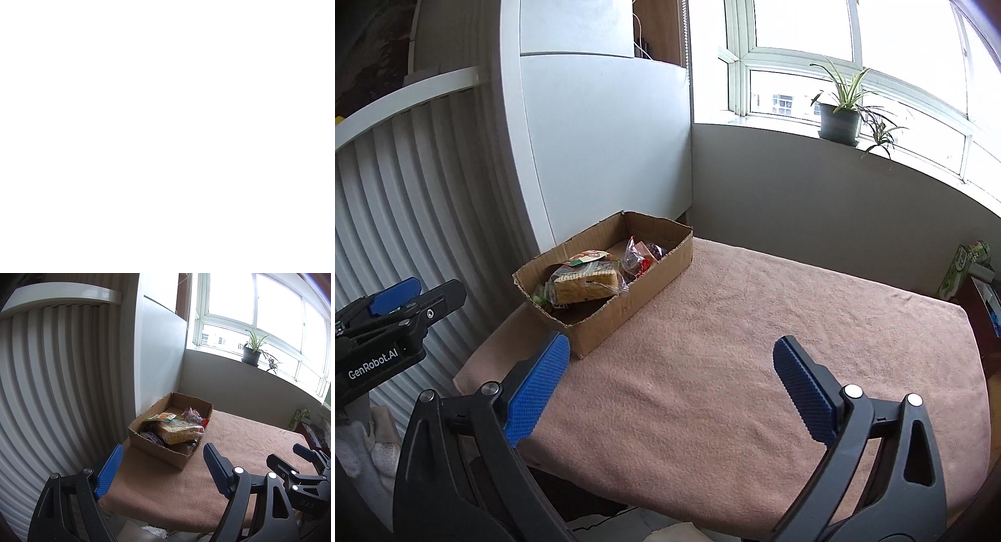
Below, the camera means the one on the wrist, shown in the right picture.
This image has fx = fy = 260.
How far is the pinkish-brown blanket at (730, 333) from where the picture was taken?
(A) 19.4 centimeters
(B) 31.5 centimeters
(B)

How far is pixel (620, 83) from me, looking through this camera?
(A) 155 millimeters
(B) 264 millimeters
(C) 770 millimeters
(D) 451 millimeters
(D)

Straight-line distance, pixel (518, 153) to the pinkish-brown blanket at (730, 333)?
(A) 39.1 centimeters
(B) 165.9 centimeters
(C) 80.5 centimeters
(A)

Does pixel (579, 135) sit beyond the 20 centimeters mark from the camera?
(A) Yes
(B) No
(A)

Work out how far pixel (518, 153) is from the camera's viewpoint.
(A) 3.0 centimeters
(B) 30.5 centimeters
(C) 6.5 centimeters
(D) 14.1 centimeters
(B)

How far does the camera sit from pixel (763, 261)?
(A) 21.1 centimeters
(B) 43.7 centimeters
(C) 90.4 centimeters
(B)

